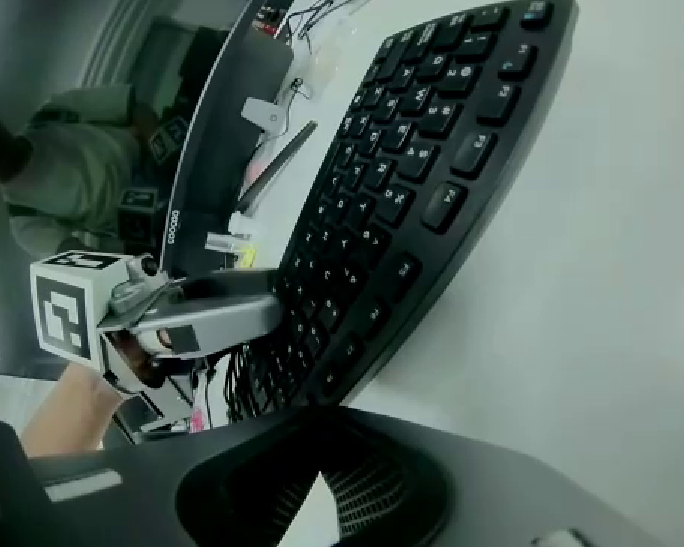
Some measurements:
**Question:** Say whether the spot at pixel (435, 273) sits closer to the lens than the spot at pixel (135, 336) does.
**Answer:** yep

**Question:** Say whether the keyboard at (428, 159) sits closer to the lens than the spot at pixel (215, 307) does.
**Answer:** yep

**Question:** Say whether the spot at pixel (117, 331) sits closer to the lens than the spot at pixel (189, 267) does.
**Answer:** yep

**Question:** Say whether the spot at pixel (219, 378) sits closer to the lens than the spot at pixel (500, 369) does.
**Answer:** nope

**Question:** What is the Euclidean distance between the spot at pixel (215, 307) and the keyboard at (428, 159), in mm? Use a full sentence.
**Answer:** In the real scene, the spot at pixel (215, 307) and the keyboard at (428, 159) are separated by 138 millimetres, point to point.

